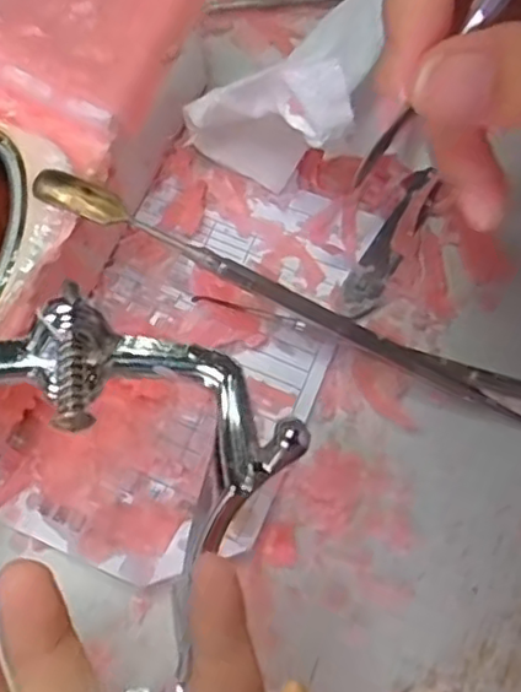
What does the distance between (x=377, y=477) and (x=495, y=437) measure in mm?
42

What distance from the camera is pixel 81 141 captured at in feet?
0.707

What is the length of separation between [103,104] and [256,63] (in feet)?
0.306

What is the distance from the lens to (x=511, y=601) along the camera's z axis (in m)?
0.237

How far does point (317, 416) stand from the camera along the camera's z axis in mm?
250

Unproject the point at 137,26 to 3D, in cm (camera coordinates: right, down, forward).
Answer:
(-3.8, -9.8, 21.8)

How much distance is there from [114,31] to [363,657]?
0.661 ft

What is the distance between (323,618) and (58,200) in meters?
0.148

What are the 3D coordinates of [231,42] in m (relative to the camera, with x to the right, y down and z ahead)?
(-0.012, -0.122, 0.287)

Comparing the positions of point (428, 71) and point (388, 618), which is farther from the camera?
point (388, 618)

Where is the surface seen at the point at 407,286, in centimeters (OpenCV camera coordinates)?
(5.1, -2.1, 25.7)

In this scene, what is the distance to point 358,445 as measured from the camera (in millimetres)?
247

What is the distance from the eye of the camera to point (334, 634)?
0.764ft

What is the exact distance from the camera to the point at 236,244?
0.868 ft

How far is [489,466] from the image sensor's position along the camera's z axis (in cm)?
24.8

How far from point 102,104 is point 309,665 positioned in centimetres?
17.7

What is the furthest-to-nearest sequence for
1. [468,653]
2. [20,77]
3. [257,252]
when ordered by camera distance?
[257,252]
[468,653]
[20,77]

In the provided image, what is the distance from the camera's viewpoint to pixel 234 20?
288 millimetres

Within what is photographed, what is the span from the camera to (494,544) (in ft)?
0.792

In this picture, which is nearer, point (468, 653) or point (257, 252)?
point (468, 653)

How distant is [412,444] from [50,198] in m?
0.138

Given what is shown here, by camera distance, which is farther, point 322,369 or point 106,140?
point 322,369

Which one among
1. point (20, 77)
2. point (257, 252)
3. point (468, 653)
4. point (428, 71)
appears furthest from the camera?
point (257, 252)
